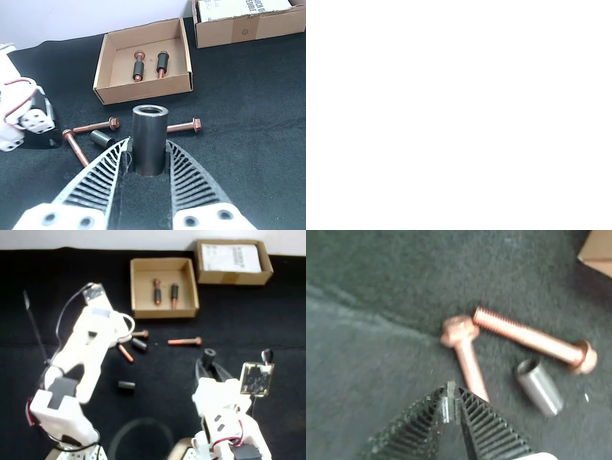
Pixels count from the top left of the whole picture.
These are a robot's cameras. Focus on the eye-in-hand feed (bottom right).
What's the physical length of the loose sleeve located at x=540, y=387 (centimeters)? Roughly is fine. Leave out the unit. 3
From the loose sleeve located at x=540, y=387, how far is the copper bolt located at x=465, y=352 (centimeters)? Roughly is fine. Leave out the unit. 4
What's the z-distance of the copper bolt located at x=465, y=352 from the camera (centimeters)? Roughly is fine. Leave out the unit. 12
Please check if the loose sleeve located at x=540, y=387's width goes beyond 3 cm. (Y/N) N
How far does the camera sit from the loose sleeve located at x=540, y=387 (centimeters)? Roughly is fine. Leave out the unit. 13
